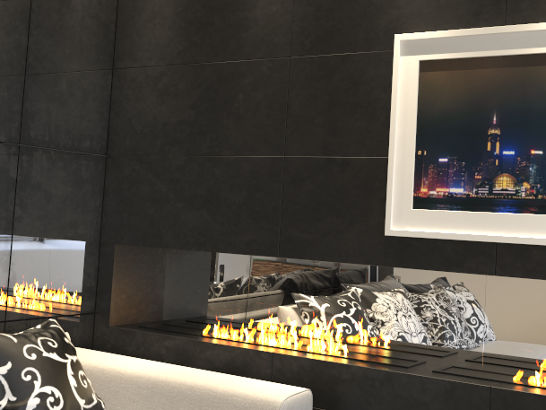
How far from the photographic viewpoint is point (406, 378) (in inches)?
121

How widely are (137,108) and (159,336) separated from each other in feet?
3.63

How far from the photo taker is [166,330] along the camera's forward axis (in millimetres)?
3916

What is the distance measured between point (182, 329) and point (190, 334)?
0.15m

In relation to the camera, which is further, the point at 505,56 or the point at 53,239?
the point at 53,239

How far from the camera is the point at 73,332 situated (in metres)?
3.94

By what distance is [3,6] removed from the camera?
3528 mm

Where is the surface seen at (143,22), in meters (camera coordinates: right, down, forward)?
(-0.63, -0.90, 3.95)

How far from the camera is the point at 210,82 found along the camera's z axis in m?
3.70

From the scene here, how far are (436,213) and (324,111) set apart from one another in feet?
2.21

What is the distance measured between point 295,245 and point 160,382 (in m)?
0.77

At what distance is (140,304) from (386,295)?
4.36 feet

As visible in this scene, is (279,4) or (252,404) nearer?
(252,404)

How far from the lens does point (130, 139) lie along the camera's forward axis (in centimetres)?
397

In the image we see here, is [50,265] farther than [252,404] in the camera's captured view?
Yes

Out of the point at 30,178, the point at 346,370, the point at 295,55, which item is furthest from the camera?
the point at 30,178

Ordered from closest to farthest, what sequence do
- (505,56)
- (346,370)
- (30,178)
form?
(505,56) < (346,370) < (30,178)

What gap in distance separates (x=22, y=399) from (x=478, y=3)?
219 centimetres

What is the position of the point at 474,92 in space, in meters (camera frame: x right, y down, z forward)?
(0.76, -0.42, 2.95)

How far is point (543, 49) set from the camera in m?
2.79

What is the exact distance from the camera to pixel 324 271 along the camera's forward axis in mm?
3733

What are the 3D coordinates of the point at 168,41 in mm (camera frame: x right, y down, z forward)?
(-503, -787, 3857)

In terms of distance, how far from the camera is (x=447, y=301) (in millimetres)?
3373
